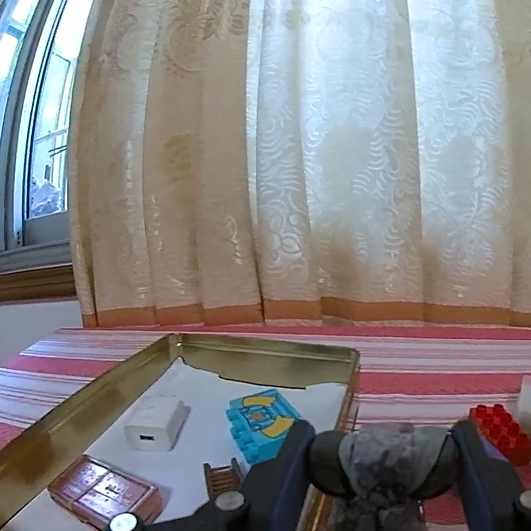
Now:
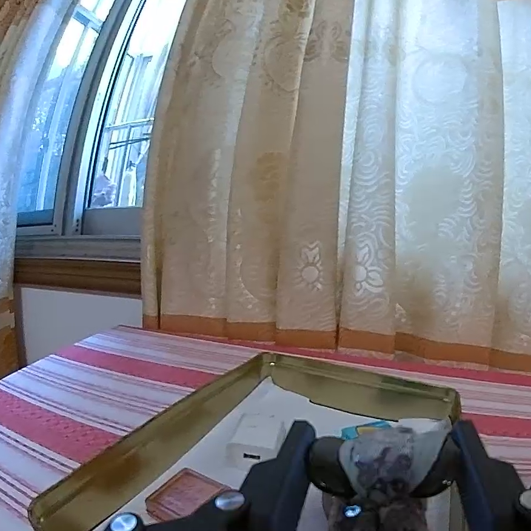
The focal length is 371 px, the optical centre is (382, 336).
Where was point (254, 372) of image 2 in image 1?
[164, 354]
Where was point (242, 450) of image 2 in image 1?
[138, 432]
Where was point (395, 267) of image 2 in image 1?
[311, 231]
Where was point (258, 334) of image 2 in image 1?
[186, 317]
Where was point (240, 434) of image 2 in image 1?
[138, 417]
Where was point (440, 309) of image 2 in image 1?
[364, 268]
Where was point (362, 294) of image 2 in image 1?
[279, 263]
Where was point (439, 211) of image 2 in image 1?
[352, 168]
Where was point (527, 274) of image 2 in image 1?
[454, 221]
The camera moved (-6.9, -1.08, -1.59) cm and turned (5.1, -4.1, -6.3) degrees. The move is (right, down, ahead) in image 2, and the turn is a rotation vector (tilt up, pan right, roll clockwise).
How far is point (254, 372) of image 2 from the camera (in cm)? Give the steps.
In image 1: (164, 354)
Lens distortion: too large to triangulate
Depth by eye ≈ 34.3 cm
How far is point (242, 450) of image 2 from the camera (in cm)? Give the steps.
In image 1: (138, 432)
Lens distortion: too large to triangulate
Depth by eye ≈ 24.2 cm
